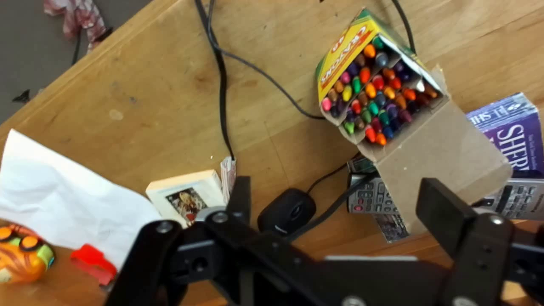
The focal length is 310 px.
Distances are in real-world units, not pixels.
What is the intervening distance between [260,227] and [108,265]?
0.300 meters

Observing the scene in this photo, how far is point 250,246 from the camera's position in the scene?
0.091 meters

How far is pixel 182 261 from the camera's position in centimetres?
11.0

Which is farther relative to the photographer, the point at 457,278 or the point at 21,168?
the point at 21,168

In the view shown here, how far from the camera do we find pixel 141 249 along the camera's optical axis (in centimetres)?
9.6

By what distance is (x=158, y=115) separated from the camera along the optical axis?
0.390 m

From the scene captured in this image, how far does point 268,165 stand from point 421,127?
22.9 cm

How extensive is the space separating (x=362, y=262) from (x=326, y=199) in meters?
0.362

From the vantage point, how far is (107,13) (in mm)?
1047

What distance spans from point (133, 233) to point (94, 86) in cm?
26.1

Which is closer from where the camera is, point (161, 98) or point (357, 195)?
point (357, 195)

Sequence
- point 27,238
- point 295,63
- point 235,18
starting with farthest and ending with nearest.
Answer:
1. point 27,238
2. point 295,63
3. point 235,18

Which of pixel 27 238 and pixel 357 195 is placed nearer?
pixel 357 195

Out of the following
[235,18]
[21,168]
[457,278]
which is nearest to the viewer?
[457,278]

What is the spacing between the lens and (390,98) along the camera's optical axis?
24.2 centimetres

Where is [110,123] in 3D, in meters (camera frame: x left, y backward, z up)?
(0.211, -0.402, 0.039)

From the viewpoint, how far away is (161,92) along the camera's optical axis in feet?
1.214

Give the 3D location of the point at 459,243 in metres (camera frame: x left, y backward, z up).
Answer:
(-0.074, -0.125, -0.036)

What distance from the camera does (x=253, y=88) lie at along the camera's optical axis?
35.8cm

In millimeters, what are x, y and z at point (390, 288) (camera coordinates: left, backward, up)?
(-31, -84, -36)

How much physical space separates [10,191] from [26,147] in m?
0.106

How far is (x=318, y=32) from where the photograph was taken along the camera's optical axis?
0.316 m

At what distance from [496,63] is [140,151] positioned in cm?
43.3
